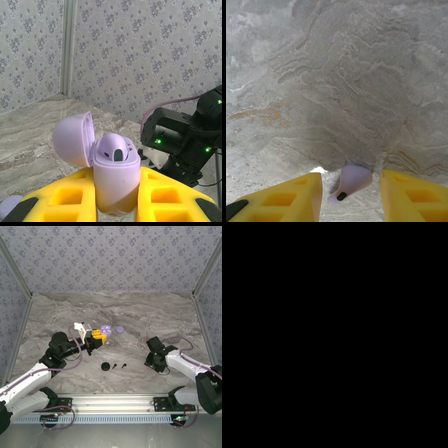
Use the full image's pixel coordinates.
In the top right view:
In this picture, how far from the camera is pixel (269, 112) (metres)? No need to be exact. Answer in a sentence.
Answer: Pixel (269, 112) sits about 0.10 m away.
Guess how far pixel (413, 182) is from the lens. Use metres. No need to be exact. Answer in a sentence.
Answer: It's 0.07 m away.
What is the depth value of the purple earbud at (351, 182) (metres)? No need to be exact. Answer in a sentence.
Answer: Its depth is about 0.09 m.
